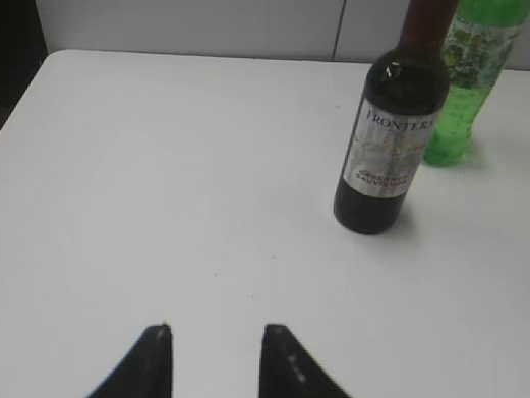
Input: What's the offset between my fingertips and the wine bottle at [406, 83], per axis of my own frame?
Output: Right: 13.4cm / up: 4.5cm / forward: 26.0cm
